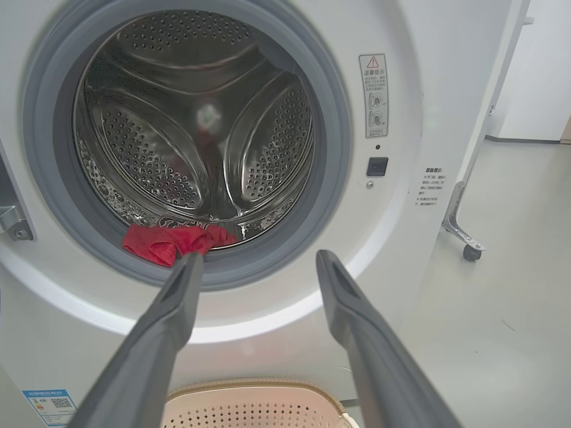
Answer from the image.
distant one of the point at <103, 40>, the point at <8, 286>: The point at <8, 286>
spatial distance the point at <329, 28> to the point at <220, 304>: 0.334 m
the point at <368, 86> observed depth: 0.299 m
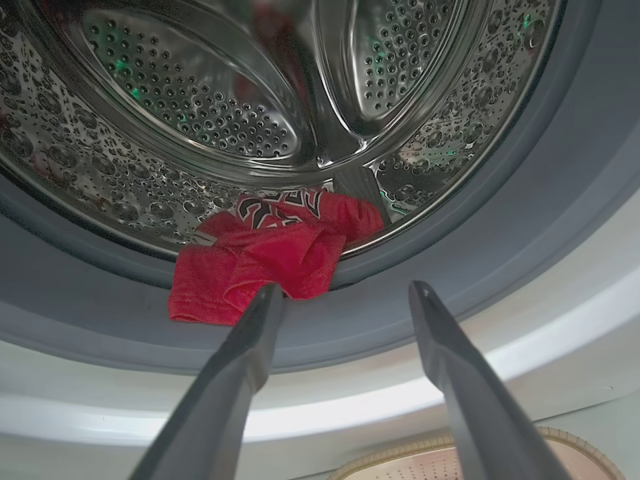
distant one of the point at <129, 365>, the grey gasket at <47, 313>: The point at <129, 365>
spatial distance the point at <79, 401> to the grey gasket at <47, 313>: 0.082 m
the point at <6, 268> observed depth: 0.159 m
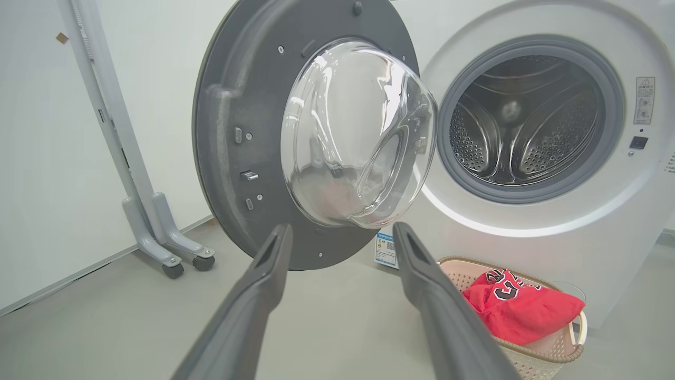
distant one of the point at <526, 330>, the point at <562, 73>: The point at <562, 73>
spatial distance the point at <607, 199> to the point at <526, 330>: 0.333 m
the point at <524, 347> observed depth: 0.391 m
